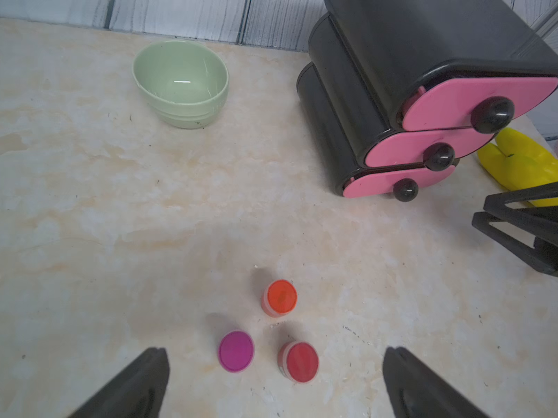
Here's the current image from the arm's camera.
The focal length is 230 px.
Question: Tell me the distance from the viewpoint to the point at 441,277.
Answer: 31.6 centimetres

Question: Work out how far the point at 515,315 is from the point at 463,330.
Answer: 9.4 centimetres

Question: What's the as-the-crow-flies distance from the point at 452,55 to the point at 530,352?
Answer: 34.7 centimetres

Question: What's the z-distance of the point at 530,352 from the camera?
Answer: 30.0 centimetres

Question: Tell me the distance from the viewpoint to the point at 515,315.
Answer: 31.9 centimetres

